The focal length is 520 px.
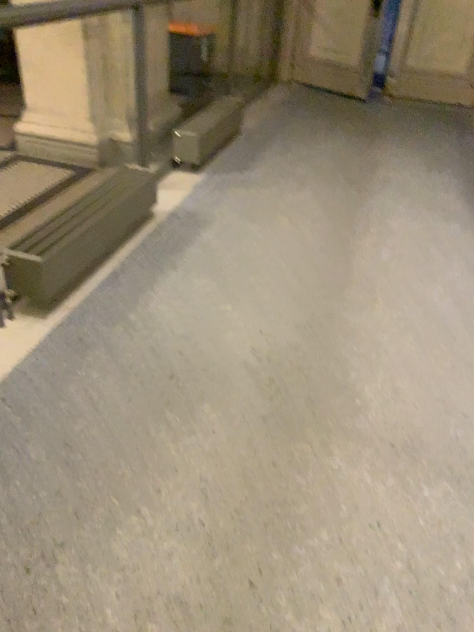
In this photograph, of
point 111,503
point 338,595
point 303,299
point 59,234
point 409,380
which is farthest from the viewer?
point 59,234

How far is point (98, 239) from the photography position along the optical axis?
258cm

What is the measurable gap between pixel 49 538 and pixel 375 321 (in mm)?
1774

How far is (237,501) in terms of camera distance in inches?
66.3

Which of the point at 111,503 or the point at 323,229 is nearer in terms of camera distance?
the point at 111,503

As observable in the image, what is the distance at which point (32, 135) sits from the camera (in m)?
4.07

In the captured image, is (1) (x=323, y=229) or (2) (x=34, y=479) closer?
(2) (x=34, y=479)

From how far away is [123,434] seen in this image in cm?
189

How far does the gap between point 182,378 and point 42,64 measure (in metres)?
2.89

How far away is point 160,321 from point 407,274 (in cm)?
152

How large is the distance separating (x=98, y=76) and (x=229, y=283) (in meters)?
2.02

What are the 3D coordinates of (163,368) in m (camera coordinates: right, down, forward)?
(-0.31, 0.25, 2.21)

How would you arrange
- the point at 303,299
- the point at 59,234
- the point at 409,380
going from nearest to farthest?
1. the point at 409,380
2. the point at 303,299
3. the point at 59,234

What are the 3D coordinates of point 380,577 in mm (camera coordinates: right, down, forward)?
(415, 773, 1504)

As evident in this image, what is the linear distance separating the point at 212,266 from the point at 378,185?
2.08 m

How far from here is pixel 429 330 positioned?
2.60 metres

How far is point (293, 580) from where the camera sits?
1.48m

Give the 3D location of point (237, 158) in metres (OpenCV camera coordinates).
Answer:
(0.01, -1.32, 4.56)

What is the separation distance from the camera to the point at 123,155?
4.07 meters

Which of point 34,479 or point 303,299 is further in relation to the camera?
point 303,299

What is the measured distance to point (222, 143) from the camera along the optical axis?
4.47m

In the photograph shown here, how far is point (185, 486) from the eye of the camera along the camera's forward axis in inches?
67.7

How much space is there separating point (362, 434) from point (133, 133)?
3.01m
